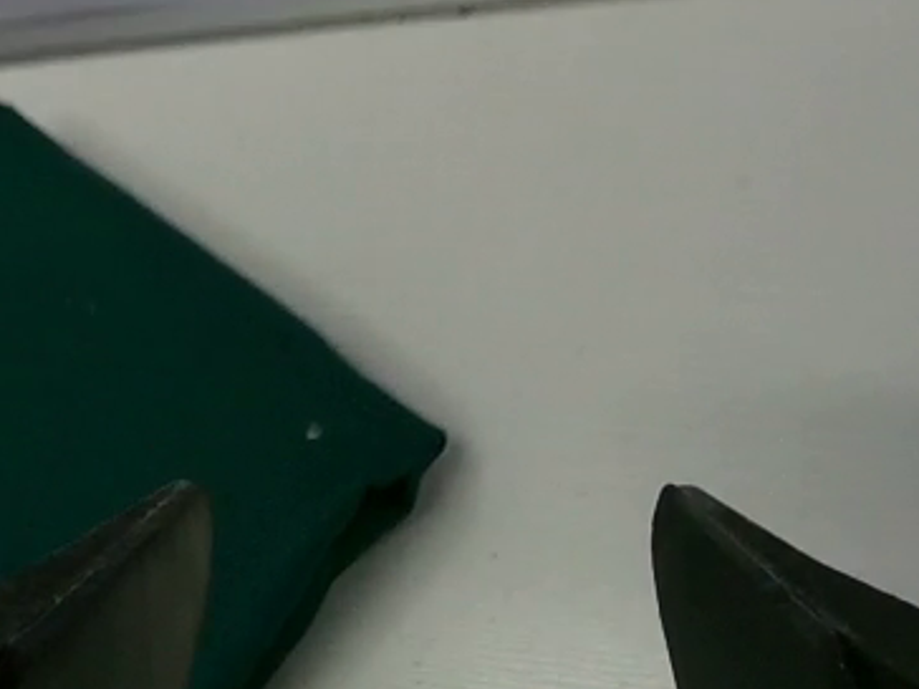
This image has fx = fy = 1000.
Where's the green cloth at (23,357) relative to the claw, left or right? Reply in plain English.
To grasp the green cloth at (23,357), the jaws have to slide left.

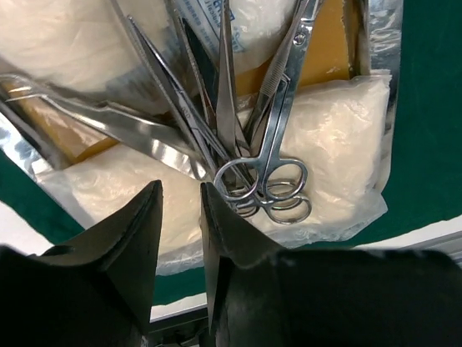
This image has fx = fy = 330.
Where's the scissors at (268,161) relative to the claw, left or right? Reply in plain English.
To grasp the scissors at (268,161), the jaws have to slide right.

